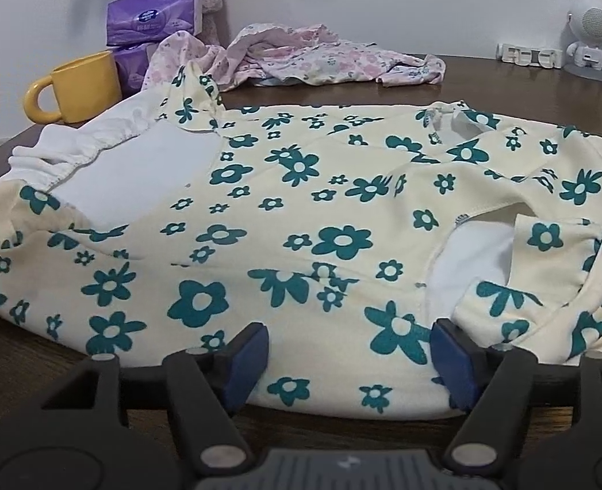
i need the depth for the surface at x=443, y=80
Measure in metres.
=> Approx. 0.491m
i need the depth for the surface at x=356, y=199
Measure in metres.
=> Approx. 0.259m
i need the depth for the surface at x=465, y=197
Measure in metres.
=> Approx. 0.226m
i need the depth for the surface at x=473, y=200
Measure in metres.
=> Approx. 0.224m
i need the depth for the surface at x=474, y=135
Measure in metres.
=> Approx. 0.312m
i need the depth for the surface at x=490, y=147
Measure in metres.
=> Approx. 0.272m
